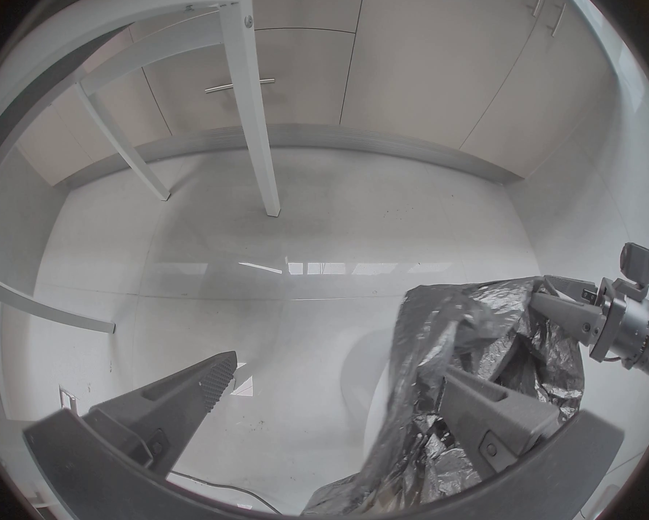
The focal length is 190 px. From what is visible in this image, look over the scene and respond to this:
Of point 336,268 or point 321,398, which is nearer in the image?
point 321,398

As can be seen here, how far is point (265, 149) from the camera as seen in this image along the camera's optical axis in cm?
26.1

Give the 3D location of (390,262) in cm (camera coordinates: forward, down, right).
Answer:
(41.0, 0.5, 14.9)

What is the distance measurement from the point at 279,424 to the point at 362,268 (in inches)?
13.48

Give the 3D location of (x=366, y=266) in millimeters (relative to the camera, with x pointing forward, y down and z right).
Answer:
(400, 15, 90)

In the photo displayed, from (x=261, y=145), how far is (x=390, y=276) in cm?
34.8

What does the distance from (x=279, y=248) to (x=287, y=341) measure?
0.191m

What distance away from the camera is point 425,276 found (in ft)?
1.334

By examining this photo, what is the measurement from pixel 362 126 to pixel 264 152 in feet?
0.998

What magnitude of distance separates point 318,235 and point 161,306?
0.381 meters

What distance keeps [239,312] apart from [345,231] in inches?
11.20

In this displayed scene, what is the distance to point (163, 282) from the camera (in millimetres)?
333

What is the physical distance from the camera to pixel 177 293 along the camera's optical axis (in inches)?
12.93

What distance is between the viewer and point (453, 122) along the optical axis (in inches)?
14.88

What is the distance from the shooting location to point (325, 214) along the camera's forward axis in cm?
44.1

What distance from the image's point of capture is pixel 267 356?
30.6cm

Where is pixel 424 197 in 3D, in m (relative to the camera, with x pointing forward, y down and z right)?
(0.509, -0.189, 0.300)

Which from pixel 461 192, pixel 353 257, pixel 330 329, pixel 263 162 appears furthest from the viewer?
pixel 461 192

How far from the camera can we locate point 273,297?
0.351 metres

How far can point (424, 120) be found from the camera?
388mm

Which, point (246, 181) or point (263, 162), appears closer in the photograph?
point (263, 162)

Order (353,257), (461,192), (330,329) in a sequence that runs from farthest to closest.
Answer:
(461,192) > (353,257) > (330,329)

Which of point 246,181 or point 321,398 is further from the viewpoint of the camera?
point 246,181
